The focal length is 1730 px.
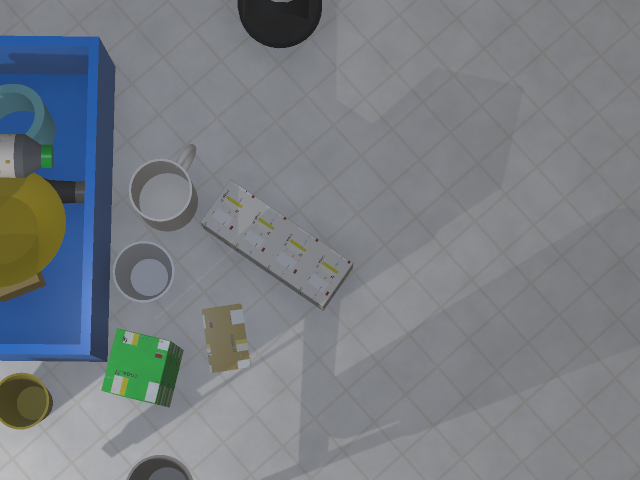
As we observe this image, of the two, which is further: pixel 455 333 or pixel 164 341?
pixel 455 333

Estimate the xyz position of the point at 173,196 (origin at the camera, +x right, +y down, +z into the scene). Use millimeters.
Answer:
(-196, -58, 2319)

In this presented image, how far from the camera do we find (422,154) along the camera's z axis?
2328 mm

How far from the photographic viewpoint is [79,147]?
7.640ft

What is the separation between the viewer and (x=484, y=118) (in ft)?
7.66

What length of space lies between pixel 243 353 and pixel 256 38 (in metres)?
0.42

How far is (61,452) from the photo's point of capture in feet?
7.49

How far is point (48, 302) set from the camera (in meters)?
2.30

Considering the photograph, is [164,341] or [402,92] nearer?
[164,341]

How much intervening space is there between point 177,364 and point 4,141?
366 mm

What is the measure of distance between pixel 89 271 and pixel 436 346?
47.8 cm

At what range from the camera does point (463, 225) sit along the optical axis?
91.20 inches

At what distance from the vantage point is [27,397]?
2287 millimetres

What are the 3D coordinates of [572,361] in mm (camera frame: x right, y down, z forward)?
(335, 161, 2294)

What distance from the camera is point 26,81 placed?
2340mm

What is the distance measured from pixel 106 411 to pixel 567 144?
71.2 cm

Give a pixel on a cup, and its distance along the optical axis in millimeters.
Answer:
(23, 401), 2286 millimeters
